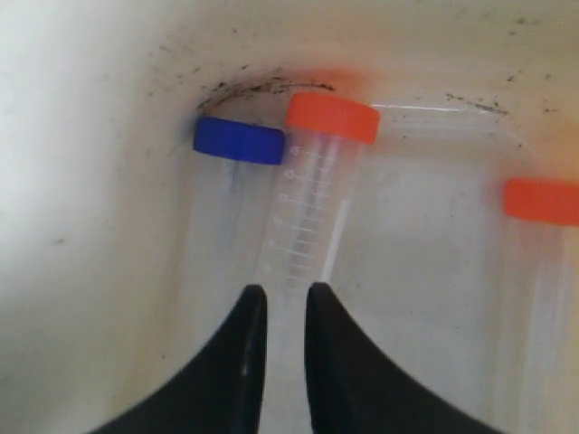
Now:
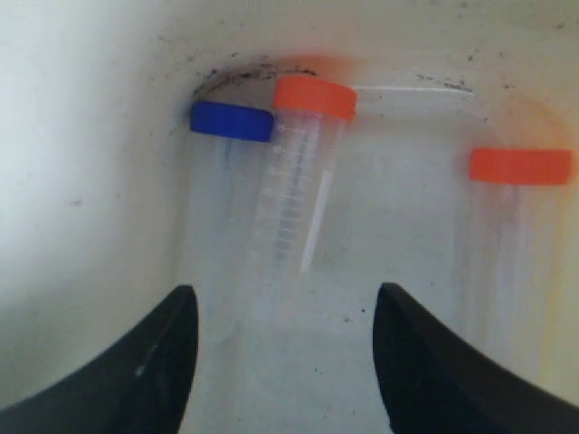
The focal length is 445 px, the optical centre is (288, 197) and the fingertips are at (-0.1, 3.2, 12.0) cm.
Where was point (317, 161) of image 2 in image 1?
[334, 189]
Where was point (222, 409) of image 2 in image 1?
out of view
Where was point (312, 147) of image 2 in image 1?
[328, 174]
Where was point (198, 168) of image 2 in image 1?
[201, 191]
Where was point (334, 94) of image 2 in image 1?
[356, 115]
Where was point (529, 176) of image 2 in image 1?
[572, 216]
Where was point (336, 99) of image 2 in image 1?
[359, 121]
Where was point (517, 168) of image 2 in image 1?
[561, 206]
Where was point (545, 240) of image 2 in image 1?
out of view
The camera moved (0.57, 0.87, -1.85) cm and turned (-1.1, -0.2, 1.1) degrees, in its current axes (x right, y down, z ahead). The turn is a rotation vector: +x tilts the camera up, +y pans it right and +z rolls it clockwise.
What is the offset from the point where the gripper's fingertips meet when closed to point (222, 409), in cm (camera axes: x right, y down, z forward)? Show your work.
In image 1: out of view, so can't triangulate
Depth ≈ 21.9 cm
Right of the camera = (x - centre x) · depth / focal length = (222 - 288) · 21.9 / 445 = -3.2 cm
Down from the camera = (y - centre y) · depth / focal length = (409 - 197) · 21.9 / 445 = 10.4 cm
Offset = (right, down, depth) - fingertips = (-3.2, 10.4, 21.9) - (-0.1, 3.2, 12.0) = (-3.1, 7.2, 9.9) cm
Would the fingertips close on that exact spot? no
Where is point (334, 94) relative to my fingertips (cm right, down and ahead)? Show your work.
In image 1: (356, 115)
Lens distortion: small
Corrected for the turn = (356, 115) rotated by (1.1, 0.2, -1.1) degrees = (356, 105)
Parallax in x = 356 - 334 = 22 px
Pixels from centre = 356 - 288 = 68 px
Depth = (focal length · move right - pixels from centre · move ahead) / parallax = (445 · 0.57 - 68 · (-1.85)) / 22 = (253.65 - (-125.8)) / 22 = 379.45 / 22 = 17.2 cm
Right of the camera = (x - centre x) · depth / focal length = (334 - 288) · 17.2 / 445 = 1.8 cm
Down from the camera = (y - centre y) · depth / focal length = (94 - 197) · 17.2 / 445 = -4.0 cm
Offset = (right, down, depth) - fingertips = (1.8, -4.0, 17.2) - (-0.1, 3.2, 12.0) = (1.9, -7.2, 5.2) cm
Would the fingertips close on that exact spot? no
